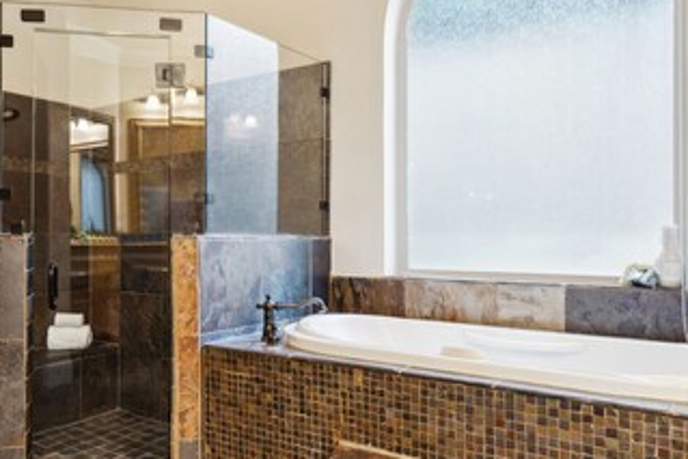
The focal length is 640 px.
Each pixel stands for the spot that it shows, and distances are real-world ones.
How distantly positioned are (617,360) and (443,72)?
4.43 ft

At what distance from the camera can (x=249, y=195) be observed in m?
2.66

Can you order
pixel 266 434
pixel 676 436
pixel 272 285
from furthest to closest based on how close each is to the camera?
pixel 272 285 → pixel 266 434 → pixel 676 436

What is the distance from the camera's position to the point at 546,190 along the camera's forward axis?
8.92 feet

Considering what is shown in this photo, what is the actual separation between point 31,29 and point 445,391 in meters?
2.11

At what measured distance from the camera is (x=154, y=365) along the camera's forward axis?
243 cm

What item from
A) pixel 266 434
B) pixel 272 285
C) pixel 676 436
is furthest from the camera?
pixel 272 285

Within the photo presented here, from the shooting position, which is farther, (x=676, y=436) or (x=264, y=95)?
(x=264, y=95)

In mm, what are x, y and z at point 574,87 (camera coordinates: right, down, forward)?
(867, -555, 2677)

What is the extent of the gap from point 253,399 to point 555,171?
1.50m

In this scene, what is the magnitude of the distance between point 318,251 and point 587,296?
1.07m

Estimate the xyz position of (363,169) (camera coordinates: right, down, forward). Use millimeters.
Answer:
(65, -268, 2874)

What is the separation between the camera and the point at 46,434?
2.25 meters

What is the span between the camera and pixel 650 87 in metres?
2.54

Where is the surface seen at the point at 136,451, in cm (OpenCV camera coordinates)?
(-83, 88, 243)

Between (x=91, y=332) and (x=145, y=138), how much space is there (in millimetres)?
918

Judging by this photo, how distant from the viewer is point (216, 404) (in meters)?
2.17

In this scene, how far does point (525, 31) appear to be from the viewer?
9.04 feet

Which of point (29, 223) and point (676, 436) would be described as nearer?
point (676, 436)

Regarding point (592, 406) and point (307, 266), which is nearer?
point (592, 406)

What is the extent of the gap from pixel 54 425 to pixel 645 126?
2499 mm

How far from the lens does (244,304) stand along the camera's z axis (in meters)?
2.41

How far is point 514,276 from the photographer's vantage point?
2.73 metres
